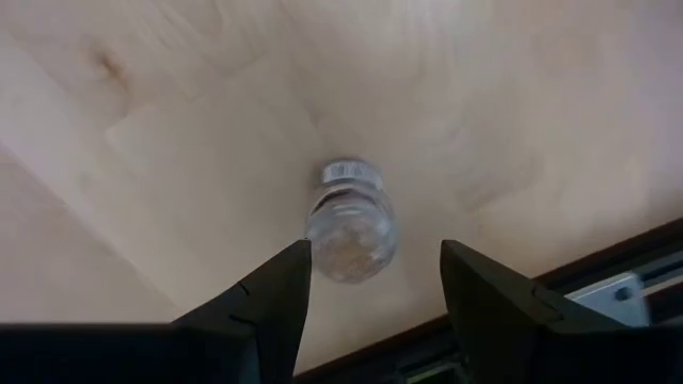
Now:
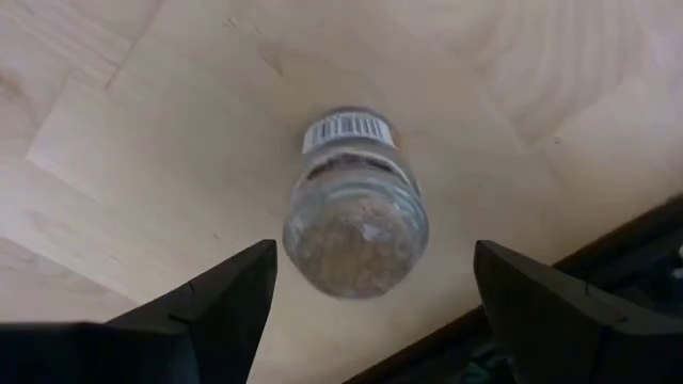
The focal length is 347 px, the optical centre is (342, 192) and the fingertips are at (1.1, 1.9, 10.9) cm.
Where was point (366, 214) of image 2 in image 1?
[361, 228]
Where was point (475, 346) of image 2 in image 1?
[399, 359]
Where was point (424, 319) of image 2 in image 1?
[364, 331]
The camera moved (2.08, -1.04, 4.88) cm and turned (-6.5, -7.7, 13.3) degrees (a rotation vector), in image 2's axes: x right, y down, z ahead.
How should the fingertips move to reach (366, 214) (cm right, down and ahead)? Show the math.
Match in image 1: (361, 228)
Lens distortion: small
Corrected for the turn = (361, 228) rotated by (6.5, 7.7, -13.3) degrees = (411, 178)
Parallax in x = 411 − 366 = 45 px
Pixels from centre = 411 − 342 = 69 px
Depth = (focal length × move right − pixels from centre × move ahead) / parallax = (347 × 2.08 − 69 × 4.88) / 45 = (721.76 − 336.72) / 45 = 385.04 / 45 = 8.6 cm
Right of the camera = (x − centre x) × depth / focal length = (366 − 342) × 8.6 / 347 = 0.6 cm
Down from the camera = (y − centre y) × depth / focal length = (214 − 192) × 8.6 / 347 = 0.5 cm
From the fingertips = (right, down, depth) − fingertips = (0.6, 0.5, 8.6) − (1.1, 1.9, 10.9) = (-0.5, -1.4, -2.3) cm
Between the fingers? no
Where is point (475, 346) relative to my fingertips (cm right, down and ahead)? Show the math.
Match in image 1: (399, 359)
Lens distortion: small
Corrected for the turn = (399, 359) rotated by (6.5, 7.7, -13.3) degrees = (477, 296)
Parallax in y = 296 − 346 = -50 px
Pixels from centre = 296 − 192 = 104 px
Depth = (focal length × move down − pixels from centre × move ahead) / parallax = (347 × (-1.04) − 104 × 4.88) / (-50) = (-360.88 − 507.52) / (-50) = -868.4 / (-50) = 17.4 cm
Right of the camera = (x − centre x) × depth / focal length = (475 − 342) × 17.4 / 347 = 6.7 cm
Down from the camera = (y − centre y) × depth / focal length = (346 − 192) × 17.4 / 347 = 7.7 cm
From the fingertips = (right, down, depth) − fingertips = (6.7, 7.7, 17.4) − (1.1, 1.9, 10.9) = (5.6, 5.8, 6.5) cm
Between the fingers? no
